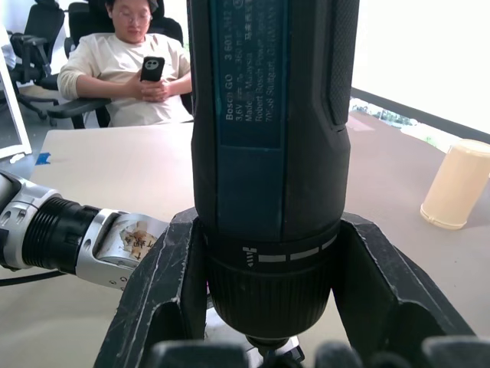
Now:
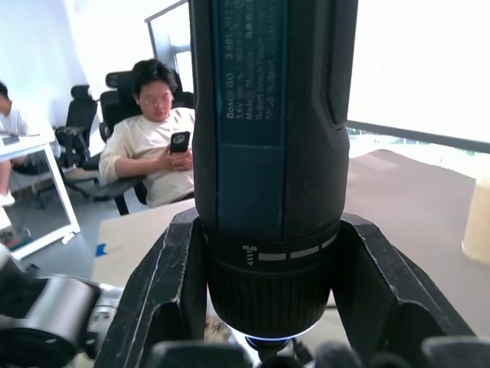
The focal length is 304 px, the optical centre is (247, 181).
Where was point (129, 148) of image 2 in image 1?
[94, 66]
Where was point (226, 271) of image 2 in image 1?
on the gripper
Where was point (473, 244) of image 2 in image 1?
[431, 207]
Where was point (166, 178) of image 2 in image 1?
[133, 107]
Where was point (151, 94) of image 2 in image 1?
[126, 6]
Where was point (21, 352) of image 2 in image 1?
out of view
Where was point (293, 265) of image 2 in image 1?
on the gripper
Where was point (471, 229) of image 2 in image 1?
[434, 192]
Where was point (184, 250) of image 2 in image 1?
on the gripper
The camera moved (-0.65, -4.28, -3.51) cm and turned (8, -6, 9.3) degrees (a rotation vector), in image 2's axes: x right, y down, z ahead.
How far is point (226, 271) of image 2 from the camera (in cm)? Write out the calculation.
Match in image 1: it moves with the camera, so can't triangulate
Depth ≈ 7.5 cm
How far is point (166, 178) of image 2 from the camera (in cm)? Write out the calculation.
Match in image 1: (133, 107)
Lens distortion: small
Without the rotation = (133, 107) rotated by (-8, 6, -9.3) degrees = (163, 168)
Disparity in y = 168 − 178 = -10 px
Pixels from centre = 168 − 181 = -13 px
Depth = (focal length × move down − pixels from centre × move ahead) / disparity = (304 × (-4.28) − (-13) × (-3.51)) / (-10) = (-1301.12 − 45.63) / (-10) = -1346.75 / (-10) = 134.7 cm
